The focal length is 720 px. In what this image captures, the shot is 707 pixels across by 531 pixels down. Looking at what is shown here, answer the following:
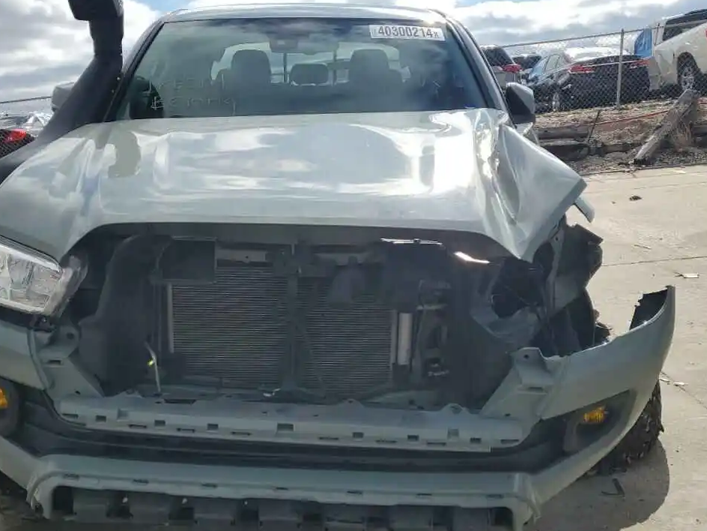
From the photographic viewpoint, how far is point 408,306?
6.53 ft

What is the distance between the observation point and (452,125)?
2.63 metres

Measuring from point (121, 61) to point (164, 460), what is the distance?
198 centimetres

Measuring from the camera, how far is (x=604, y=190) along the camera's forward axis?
28.2 feet

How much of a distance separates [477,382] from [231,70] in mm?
1847

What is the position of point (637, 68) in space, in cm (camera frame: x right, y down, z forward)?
(534, -369, 1409)

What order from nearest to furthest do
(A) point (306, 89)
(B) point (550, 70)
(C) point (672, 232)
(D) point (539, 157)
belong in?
(D) point (539, 157)
(A) point (306, 89)
(C) point (672, 232)
(B) point (550, 70)

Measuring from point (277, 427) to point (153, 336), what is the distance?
53cm

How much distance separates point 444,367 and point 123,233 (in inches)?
37.8

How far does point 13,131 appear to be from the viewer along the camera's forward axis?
11653mm

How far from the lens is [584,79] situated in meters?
14.8

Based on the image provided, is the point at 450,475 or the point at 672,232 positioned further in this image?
the point at 672,232

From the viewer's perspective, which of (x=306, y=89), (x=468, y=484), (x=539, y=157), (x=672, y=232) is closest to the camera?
(x=468, y=484)

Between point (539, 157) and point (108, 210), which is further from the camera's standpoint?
point (539, 157)

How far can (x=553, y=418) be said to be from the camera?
1.91m

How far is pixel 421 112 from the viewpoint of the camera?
2.88 m

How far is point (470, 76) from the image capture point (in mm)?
3208

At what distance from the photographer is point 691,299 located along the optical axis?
4756 millimetres

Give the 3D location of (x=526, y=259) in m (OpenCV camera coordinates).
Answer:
(0.44, -0.01, 1.88)

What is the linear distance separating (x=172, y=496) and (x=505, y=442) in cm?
86

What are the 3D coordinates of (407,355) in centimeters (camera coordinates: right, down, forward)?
(16, 26, 209)

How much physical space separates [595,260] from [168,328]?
1.31 meters

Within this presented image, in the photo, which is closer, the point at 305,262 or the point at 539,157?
the point at 305,262
